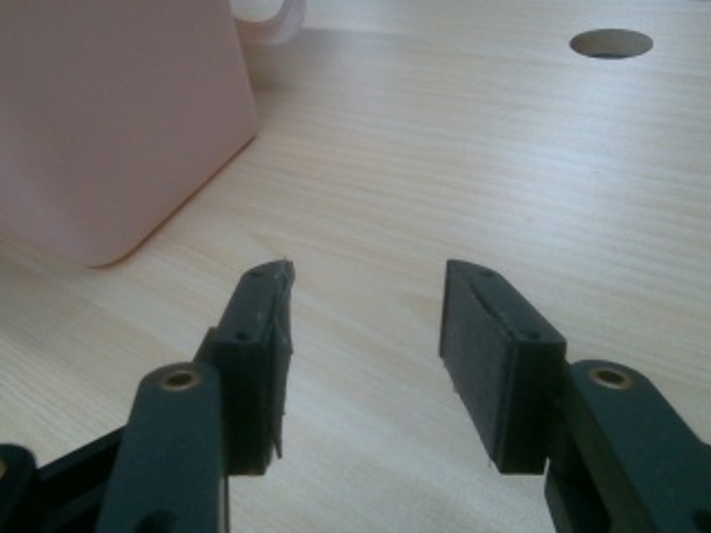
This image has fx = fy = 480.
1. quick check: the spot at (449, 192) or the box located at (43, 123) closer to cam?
the box located at (43, 123)
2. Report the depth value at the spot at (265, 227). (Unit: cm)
Somewhere near 24.5 cm.
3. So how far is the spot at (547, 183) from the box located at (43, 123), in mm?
roughly 228 mm
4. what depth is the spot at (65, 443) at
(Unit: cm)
About 17.2 cm from the camera.
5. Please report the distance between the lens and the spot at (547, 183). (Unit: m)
I'd estimate 0.246 m.
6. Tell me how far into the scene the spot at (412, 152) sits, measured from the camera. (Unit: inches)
It's 10.9 in away.
